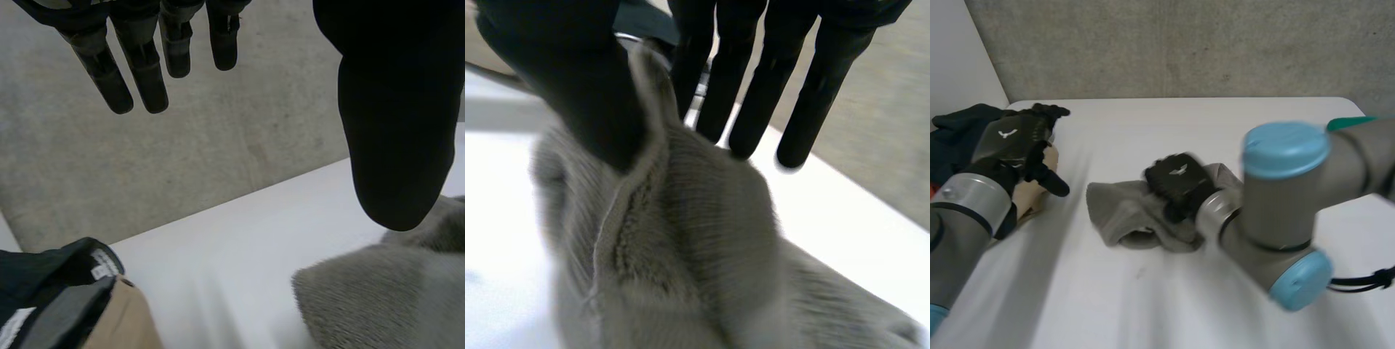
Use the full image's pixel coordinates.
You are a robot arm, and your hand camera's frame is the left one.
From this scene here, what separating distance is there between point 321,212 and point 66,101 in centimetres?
58.3

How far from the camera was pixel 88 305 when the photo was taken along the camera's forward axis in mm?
287

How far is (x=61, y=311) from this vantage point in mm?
276

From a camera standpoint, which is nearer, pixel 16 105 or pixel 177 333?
pixel 177 333

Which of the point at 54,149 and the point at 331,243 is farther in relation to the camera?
the point at 54,149

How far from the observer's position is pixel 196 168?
0.713m

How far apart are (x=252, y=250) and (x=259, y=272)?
0.066 meters

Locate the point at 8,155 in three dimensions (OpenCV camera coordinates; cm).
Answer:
(-48.4, -4.7, 60.9)

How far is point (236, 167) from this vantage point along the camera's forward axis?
741mm

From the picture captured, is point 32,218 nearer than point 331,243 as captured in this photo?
No

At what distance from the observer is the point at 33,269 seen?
1.056 feet

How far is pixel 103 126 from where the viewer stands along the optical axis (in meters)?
0.645

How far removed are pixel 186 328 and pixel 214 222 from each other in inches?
12.16

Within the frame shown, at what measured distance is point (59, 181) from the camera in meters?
0.644

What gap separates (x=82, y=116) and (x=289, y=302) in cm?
57.1

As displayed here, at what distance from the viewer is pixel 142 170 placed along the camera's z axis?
2.244 feet

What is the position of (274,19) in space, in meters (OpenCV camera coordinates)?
(0.103, -0.386, 0.698)
